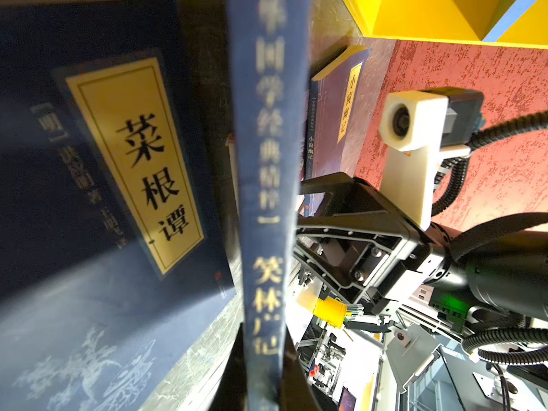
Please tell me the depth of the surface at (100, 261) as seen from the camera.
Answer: about 9 cm
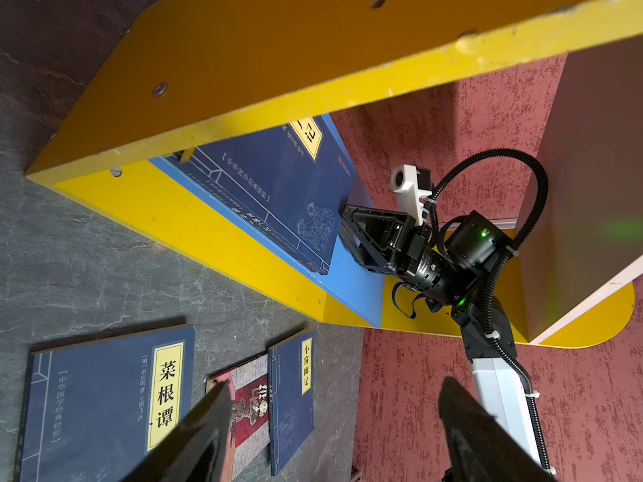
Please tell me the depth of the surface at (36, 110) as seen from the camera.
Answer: about 22 cm
